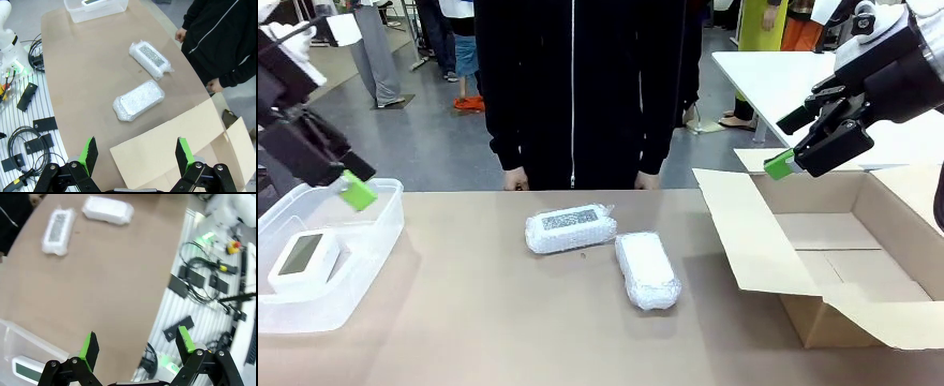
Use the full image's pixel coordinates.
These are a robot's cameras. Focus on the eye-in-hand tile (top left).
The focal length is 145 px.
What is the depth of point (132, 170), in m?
0.322
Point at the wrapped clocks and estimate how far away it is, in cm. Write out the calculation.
Position in the image: (139, 100)
Edges: (115, 113), (161, 89)
Apparent size = √((161 - 115)² + (113 - 89)²) = 52 px
True size ≈ 17.3 cm
Distance from the camera = focal length · true size / apparent size = 145 · 17.3 / 52 = 48.2 cm
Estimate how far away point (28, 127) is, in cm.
54.2
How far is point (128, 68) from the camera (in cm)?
55.9
